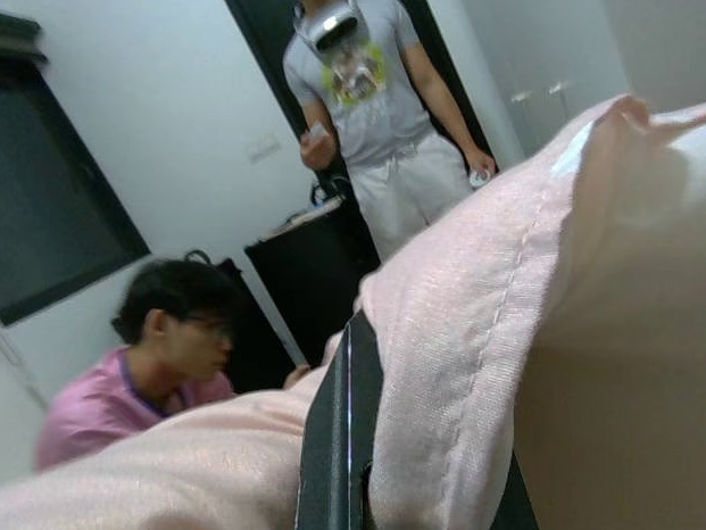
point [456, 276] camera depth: 69 millimetres
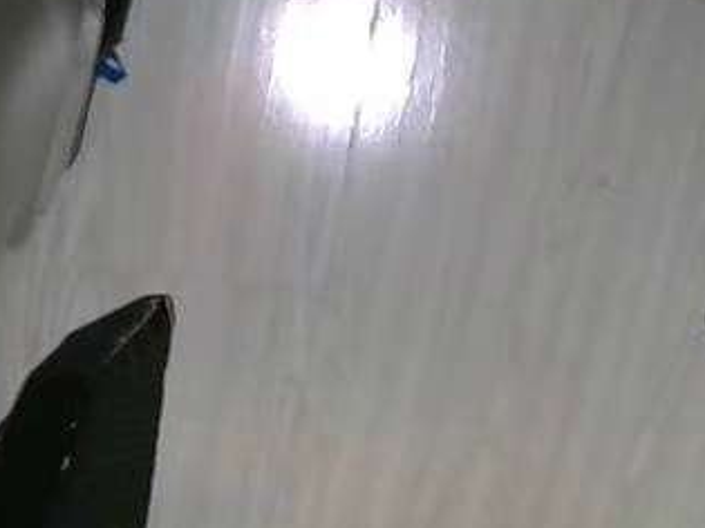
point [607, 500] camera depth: 716 millimetres
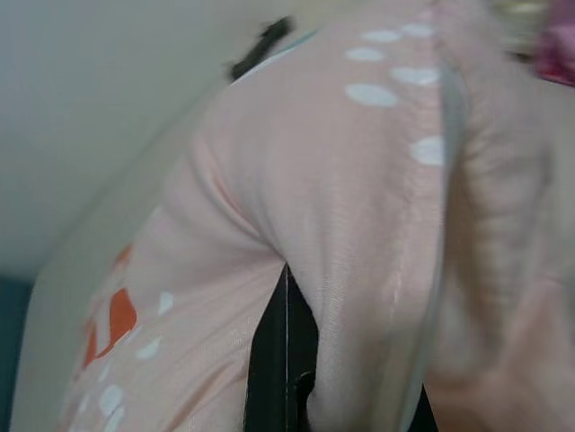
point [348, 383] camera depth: 60 millimetres
